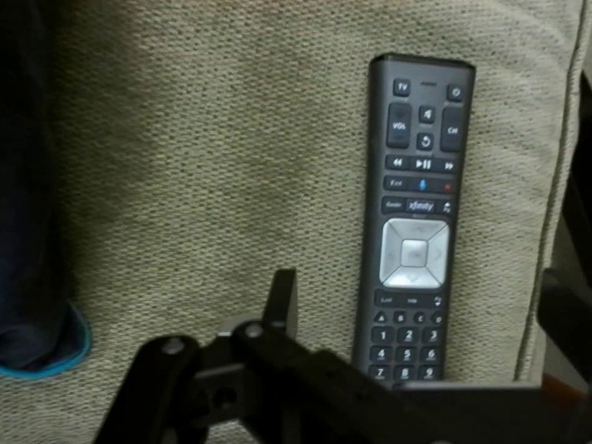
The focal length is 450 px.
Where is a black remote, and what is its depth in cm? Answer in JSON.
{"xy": [421, 85], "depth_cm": 21.2}
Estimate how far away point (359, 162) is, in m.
0.23
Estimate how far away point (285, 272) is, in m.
0.15
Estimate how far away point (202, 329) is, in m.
0.23
